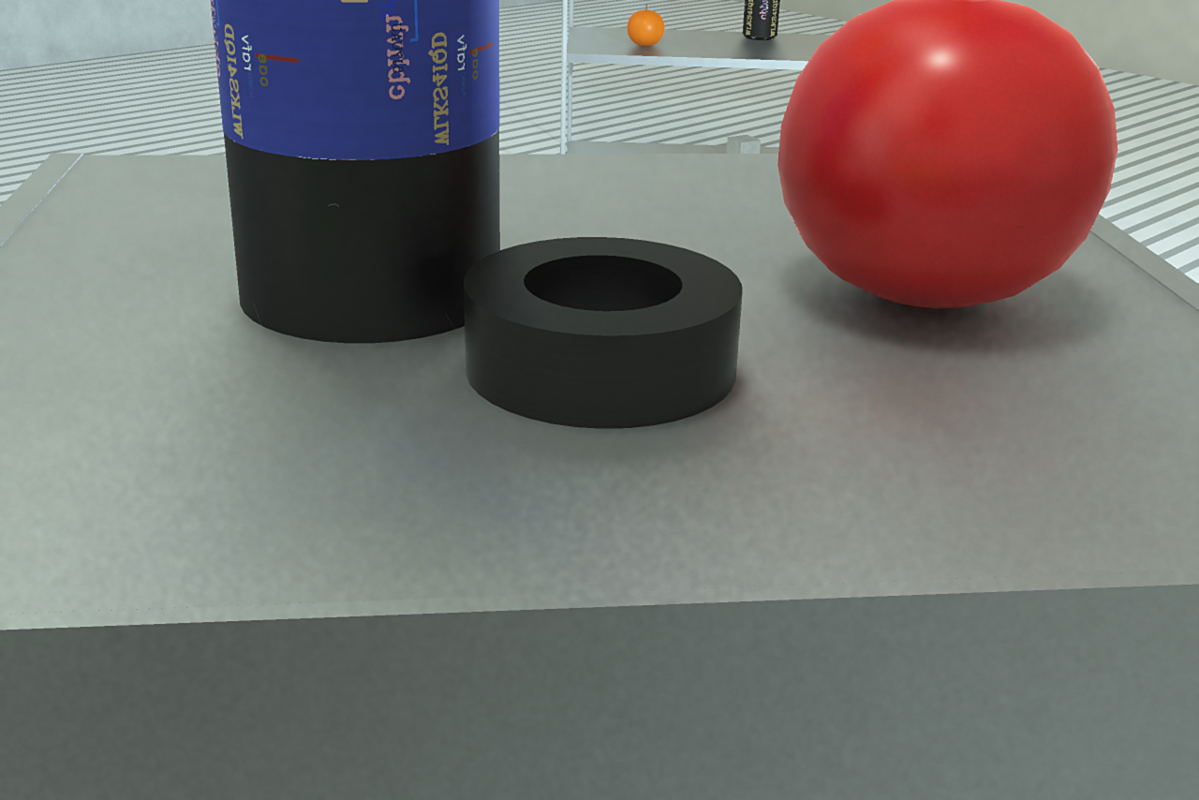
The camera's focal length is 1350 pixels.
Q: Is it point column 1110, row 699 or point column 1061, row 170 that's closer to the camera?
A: Point column 1110, row 699
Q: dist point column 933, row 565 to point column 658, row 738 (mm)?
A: 51 mm
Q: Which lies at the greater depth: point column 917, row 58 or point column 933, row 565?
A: Point column 917, row 58
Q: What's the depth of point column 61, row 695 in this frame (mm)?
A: 197 mm
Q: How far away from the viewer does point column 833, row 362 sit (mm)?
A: 285 mm
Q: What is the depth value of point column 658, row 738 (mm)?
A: 213 mm
